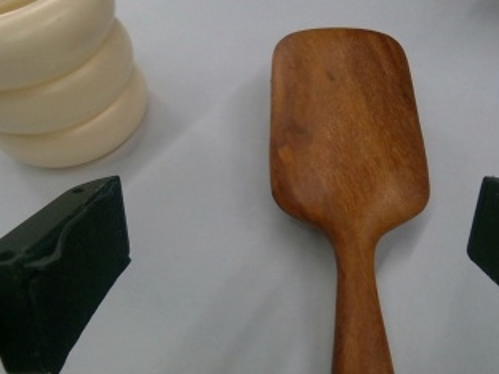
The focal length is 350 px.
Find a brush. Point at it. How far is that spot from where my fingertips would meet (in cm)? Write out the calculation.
Where the fingertips would meet: at (291, 188), depth ≈ 11.2 cm
Brush: at (346, 143), depth ≈ 18.4 cm
Forward = object depth - fingertip depth = 18.4 - 11.2 = 7.2 cm
Right of the fingertips ≈ 3.5 cm
Down from the fingertips ≈ -2.3 cm
Straight-line distance = sqrt(forward^2 + right^2 + down^2) = sqrt(7.2^2 + 3.5^2 + (-2.3)^2) = 8.3 cm
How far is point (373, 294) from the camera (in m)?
0.156
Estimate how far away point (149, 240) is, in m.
0.201
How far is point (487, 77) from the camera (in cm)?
26.6
